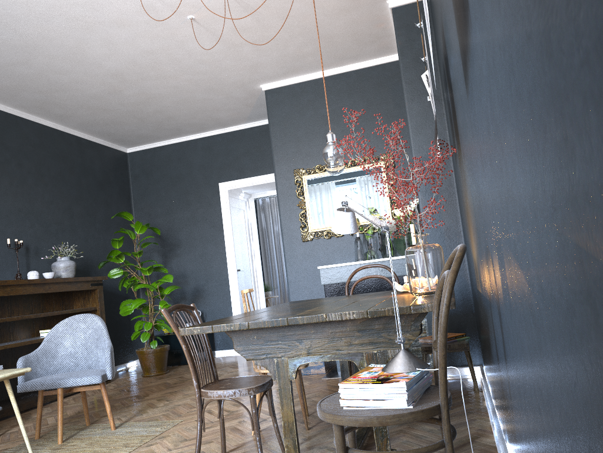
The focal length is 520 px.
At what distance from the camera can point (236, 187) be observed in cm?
692

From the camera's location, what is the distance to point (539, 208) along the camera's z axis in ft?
2.31

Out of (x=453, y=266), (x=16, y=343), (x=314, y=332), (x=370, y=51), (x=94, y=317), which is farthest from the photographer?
(x=370, y=51)

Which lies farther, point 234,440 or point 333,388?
point 333,388

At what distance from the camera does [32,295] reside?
534cm

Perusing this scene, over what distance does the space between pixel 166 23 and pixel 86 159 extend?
9.84 feet

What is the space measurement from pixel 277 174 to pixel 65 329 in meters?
2.65

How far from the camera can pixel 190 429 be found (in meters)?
3.36

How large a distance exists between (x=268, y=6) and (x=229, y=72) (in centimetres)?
126

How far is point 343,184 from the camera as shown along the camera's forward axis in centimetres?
535

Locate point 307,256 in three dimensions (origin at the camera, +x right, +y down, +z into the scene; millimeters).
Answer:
(64, 223, 5440)

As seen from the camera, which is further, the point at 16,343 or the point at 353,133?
the point at 353,133

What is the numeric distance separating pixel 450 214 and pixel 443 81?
3.29 feet

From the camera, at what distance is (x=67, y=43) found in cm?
426

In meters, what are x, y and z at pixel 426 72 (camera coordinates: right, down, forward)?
(0.79, -1.03, 3.32)

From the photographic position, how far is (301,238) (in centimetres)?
547

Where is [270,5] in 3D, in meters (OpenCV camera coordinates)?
(-0.24, -1.78, 4.06)

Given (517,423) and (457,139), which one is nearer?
(517,423)

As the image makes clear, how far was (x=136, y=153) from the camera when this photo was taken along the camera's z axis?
7.39 meters

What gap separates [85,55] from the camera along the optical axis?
14.8 ft

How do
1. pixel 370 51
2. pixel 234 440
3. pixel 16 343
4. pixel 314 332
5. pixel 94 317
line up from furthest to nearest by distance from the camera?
pixel 370 51
pixel 16 343
pixel 94 317
pixel 234 440
pixel 314 332

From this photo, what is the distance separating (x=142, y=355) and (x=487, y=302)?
15.0 ft

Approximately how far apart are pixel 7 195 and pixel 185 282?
8.21 ft
